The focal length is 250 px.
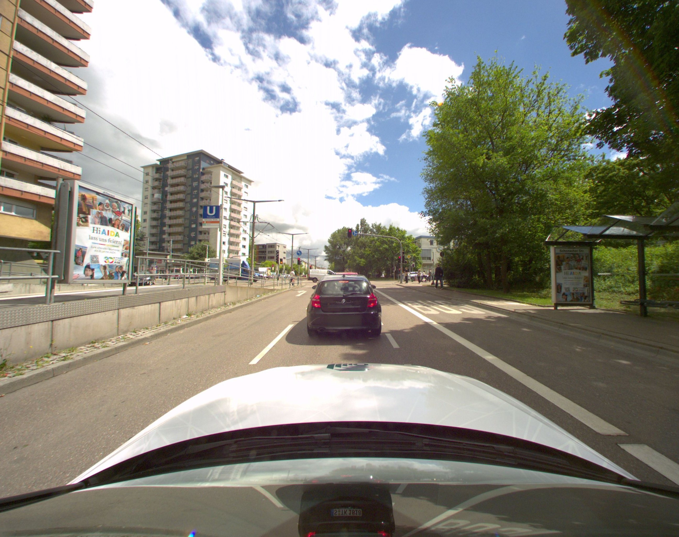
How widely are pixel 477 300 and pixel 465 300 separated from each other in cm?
57

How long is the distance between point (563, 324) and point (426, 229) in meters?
17.5

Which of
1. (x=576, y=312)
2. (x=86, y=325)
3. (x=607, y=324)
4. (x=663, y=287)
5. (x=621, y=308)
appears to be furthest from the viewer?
(x=663, y=287)

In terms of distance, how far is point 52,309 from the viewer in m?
4.23

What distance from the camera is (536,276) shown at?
1677cm

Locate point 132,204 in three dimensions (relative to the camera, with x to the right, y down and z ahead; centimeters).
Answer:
(-486, -142, 584)

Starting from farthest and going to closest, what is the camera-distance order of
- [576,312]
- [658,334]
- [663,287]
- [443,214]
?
[443,214], [663,287], [576,312], [658,334]

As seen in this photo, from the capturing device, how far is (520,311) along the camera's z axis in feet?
26.5

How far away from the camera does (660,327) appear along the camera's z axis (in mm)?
5933

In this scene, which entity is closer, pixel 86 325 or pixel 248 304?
pixel 86 325

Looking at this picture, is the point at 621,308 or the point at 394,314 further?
the point at 621,308

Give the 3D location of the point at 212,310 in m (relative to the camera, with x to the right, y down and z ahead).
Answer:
(-4.60, 1.51, 8.89)

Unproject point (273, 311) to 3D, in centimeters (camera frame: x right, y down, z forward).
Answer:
(-266, 163, 950)

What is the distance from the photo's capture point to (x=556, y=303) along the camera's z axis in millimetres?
9013

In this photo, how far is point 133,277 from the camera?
5.95 meters

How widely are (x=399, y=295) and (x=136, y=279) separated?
1262 cm

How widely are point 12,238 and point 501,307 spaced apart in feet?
116

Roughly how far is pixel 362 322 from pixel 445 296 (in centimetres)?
1019

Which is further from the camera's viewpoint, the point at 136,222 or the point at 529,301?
the point at 529,301

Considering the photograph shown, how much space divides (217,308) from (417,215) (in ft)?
42.4

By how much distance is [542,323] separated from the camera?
23.0ft

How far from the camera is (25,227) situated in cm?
2115

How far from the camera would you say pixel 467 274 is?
19989 millimetres
